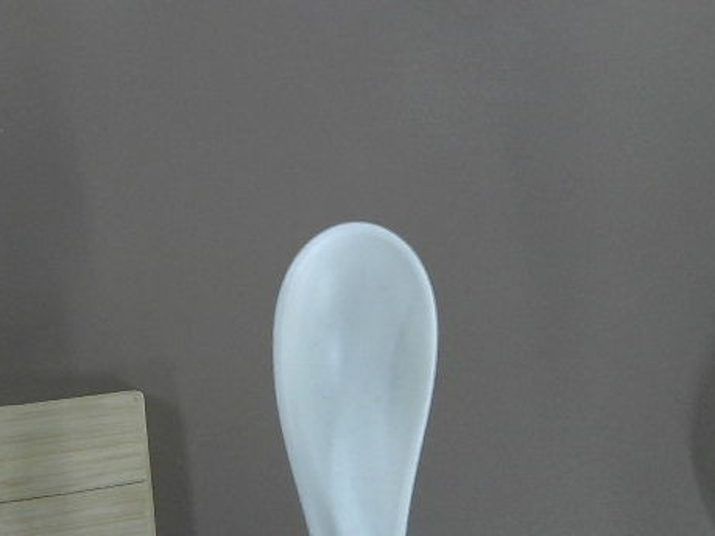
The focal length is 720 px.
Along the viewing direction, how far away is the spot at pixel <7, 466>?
about 25.4 cm
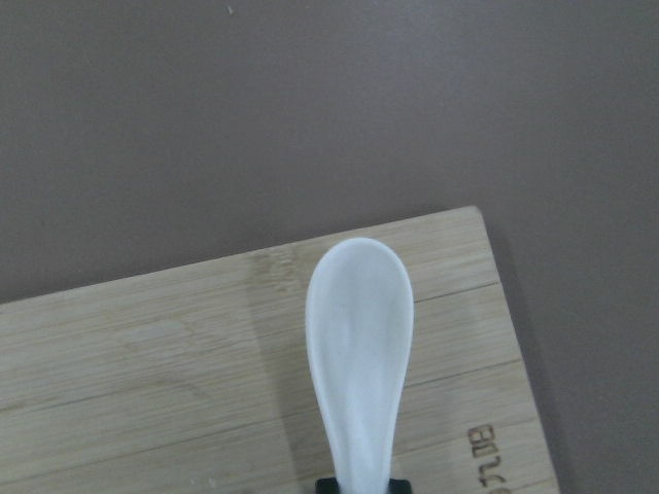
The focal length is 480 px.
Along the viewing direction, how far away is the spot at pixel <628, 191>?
about 21.8 cm
